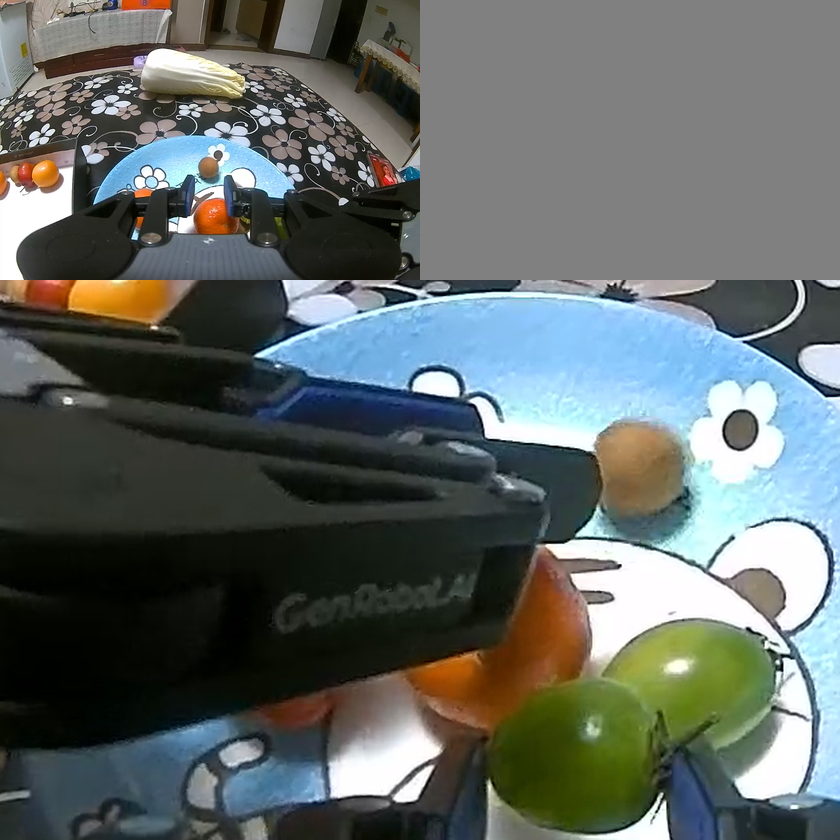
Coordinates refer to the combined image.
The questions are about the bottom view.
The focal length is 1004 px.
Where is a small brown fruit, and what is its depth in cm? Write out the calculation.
Location: (642, 467)
Opposite edges: (641, 420), (641, 519)
Apparent span = 519 − 420 = 99 px
Physical span ≈ 2.4 cm
Distance from the camera = focal length × physical span ÷ apparent span = 1004 × 2.4 ÷ 99 = 24.3 cm
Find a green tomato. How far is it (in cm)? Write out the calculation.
Location: (576, 753)
Opposite edges: (524, 817), (641, 701)
Apparent span = √((641 − 524)² + (817 − 701)²) = 165 px
Physical span ≈ 2.3 cm
Distance from the camera = focal length × physical span ÷ apparent span = 1004 × 2.3 ÷ 165 = 14.0 cm
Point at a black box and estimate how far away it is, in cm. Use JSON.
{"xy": [205, 283], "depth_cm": 28.6}
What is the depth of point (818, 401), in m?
0.241
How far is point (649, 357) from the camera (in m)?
0.271
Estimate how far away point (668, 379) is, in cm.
26.8
